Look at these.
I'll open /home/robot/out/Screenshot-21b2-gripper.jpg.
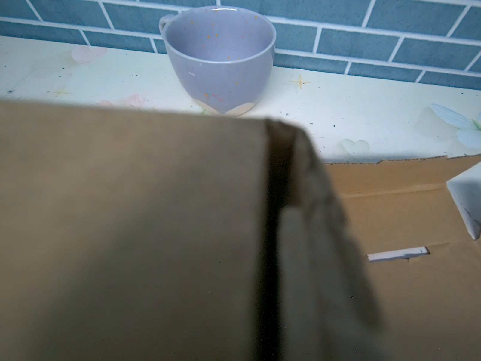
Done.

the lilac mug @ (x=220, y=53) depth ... 28.4 cm
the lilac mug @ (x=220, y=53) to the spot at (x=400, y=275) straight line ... 31.2 cm
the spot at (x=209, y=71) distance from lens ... 20.0 cm
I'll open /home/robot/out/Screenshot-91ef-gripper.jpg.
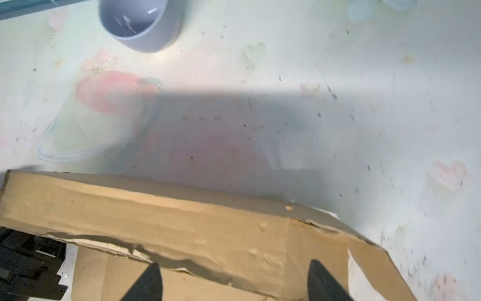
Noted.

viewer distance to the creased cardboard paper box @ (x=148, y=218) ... 17.7 cm
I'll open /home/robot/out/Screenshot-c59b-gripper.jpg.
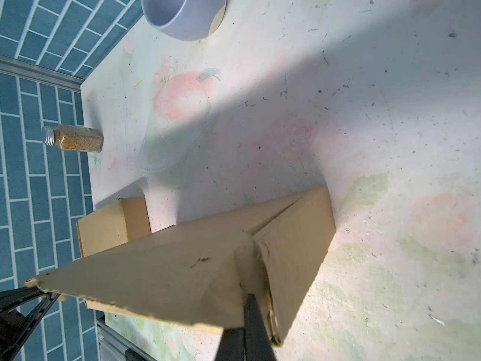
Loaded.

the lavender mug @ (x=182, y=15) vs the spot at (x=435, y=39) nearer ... the spot at (x=435, y=39)
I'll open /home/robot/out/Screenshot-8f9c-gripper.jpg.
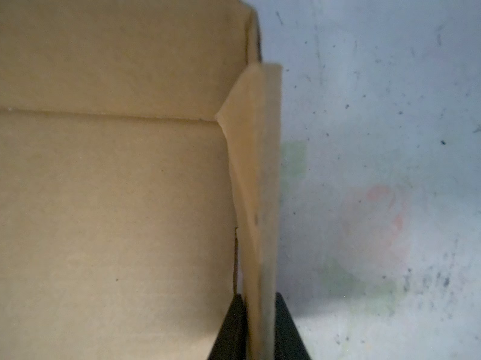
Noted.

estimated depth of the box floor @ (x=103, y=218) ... 10.3 cm
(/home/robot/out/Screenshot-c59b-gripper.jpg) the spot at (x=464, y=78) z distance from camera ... 17.0 cm
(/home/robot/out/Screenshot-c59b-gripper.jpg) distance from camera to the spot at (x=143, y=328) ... 48.8 cm
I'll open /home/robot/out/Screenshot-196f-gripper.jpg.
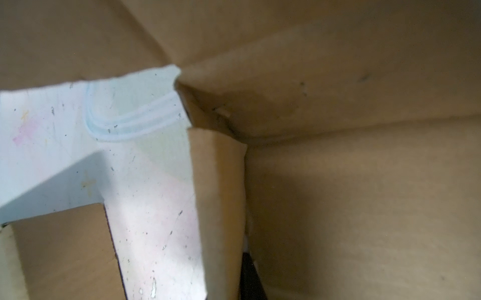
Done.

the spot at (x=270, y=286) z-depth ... 9.2 cm
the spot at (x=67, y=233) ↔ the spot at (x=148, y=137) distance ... 8.6 cm
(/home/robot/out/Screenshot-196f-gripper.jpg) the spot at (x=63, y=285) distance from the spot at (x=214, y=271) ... 12.3 cm
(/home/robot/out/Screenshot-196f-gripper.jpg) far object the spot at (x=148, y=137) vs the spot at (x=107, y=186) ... the spot at (x=107, y=186)
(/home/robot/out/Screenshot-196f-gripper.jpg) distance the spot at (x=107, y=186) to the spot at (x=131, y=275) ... 7.3 cm
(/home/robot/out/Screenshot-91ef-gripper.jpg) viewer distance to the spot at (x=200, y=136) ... 35.8 cm
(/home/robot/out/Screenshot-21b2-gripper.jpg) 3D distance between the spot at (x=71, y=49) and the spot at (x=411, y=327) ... 54.6 cm
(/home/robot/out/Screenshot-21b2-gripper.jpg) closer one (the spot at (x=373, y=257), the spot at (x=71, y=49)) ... the spot at (x=373, y=257)
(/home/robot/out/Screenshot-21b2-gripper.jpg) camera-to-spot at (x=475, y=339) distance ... 12.6 cm
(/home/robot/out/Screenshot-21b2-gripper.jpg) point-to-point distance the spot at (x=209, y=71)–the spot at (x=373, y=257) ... 21.7 cm
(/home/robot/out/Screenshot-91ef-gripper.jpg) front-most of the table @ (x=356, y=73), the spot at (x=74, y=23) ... the table @ (x=356, y=73)
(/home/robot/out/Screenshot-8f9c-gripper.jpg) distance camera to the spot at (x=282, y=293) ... 10.4 cm
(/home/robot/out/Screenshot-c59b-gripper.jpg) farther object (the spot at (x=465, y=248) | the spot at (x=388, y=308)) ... the spot at (x=388, y=308)
